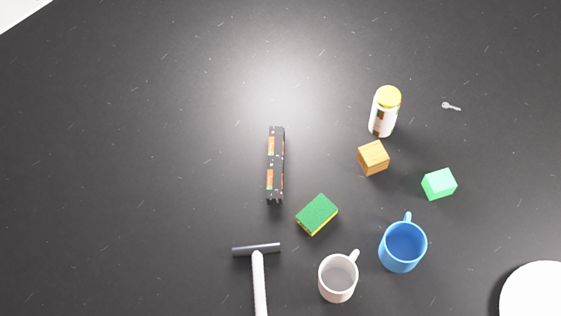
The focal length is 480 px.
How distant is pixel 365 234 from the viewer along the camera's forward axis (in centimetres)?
112.1

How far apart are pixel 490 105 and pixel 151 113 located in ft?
2.973

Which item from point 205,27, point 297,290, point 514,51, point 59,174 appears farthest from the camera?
point 205,27

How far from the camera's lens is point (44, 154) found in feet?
4.176

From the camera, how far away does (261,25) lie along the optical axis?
1424 mm

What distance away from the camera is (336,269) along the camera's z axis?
108.4cm

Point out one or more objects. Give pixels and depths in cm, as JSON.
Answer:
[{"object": "box", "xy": [275, 165], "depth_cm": 116.7}, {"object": "jar", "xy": [384, 111], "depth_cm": 111.4}, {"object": "sponge", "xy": [316, 214], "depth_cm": 112.2}, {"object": "mug", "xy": [338, 277], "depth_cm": 107.6}]

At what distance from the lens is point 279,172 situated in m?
1.159

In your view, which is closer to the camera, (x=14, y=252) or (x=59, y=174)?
(x=14, y=252)

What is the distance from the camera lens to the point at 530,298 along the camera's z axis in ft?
3.381

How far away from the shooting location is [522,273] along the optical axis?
3.412 ft

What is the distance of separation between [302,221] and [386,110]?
32.4cm

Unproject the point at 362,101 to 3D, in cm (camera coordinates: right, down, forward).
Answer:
(21.9, -15.2, 128.3)

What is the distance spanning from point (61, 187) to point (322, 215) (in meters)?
0.671

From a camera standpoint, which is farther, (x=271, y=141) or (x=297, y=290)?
(x=271, y=141)

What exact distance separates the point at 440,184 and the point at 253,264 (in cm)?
46.8

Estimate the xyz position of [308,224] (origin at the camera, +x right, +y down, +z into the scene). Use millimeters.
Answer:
(66, 154, 1112)

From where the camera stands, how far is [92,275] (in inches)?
44.02
